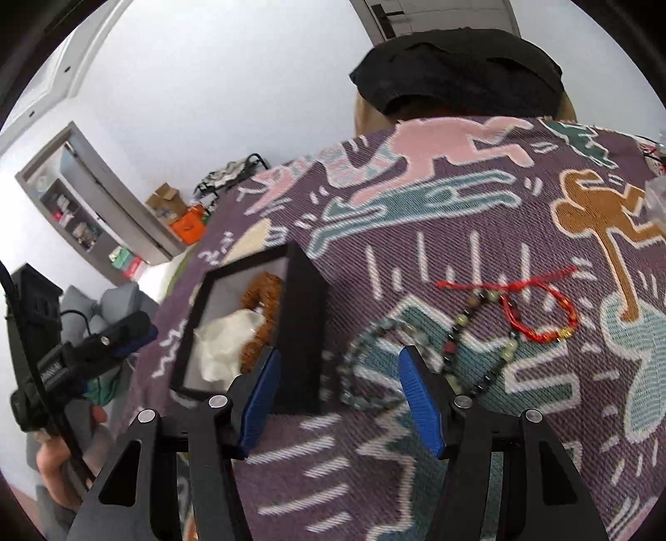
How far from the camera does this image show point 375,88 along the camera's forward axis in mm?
387

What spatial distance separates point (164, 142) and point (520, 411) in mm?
2423

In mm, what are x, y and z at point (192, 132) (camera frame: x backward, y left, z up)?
(-1451, 1092, 1169)

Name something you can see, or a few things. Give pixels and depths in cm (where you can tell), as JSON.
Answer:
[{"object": "purple patterned blanket", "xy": [513, 401], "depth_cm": 11.3}, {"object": "grey-green bead bracelet", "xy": [368, 366]}, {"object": "black box", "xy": [301, 329], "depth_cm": 16.7}, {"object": "red cord bracelet", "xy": [536, 310]}, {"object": "dark bead strand", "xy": [479, 333]}]

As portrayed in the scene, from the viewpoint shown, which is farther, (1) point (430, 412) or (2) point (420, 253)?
(2) point (420, 253)

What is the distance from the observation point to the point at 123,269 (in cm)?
259.5

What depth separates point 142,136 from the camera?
4.670ft

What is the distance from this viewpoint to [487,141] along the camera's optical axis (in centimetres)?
25.4

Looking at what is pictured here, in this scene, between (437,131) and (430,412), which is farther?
(437,131)

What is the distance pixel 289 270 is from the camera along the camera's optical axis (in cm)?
17.0

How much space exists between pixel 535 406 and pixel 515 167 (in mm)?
245

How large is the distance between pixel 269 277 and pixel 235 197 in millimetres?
320

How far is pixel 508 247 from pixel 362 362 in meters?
0.146

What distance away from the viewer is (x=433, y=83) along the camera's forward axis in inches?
13.93

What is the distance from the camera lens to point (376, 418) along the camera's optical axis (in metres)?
0.144

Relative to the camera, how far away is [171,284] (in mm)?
2102

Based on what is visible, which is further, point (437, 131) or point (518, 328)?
point (437, 131)

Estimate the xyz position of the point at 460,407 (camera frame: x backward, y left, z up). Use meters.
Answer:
(-0.071, -0.040, -0.040)
